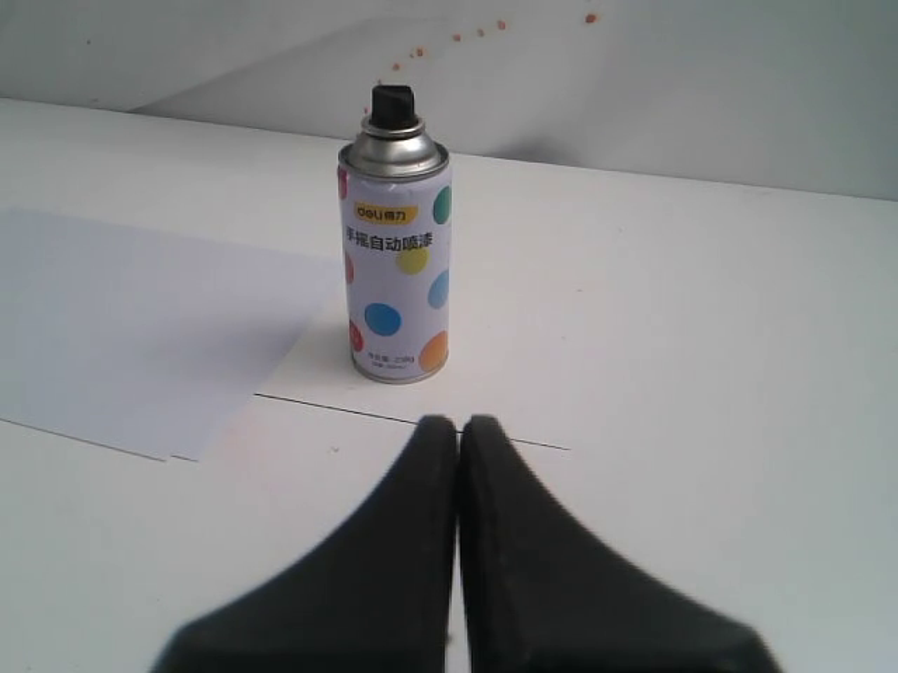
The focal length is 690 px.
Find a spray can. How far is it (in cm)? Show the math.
Position in the image: (396, 255)
Edges: (394, 84), (394, 383)
Size in pixels = 383 − 84 = 299 px
Real size ≈ 16.8 cm
Depth = focal length × real size ÷ size in pixels = 690 × 16.8 ÷ 299 = 38.8 cm
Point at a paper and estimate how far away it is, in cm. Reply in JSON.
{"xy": [133, 327], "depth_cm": 45.0}
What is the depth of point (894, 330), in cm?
46.7
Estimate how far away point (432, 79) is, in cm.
67.8
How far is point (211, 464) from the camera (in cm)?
35.5
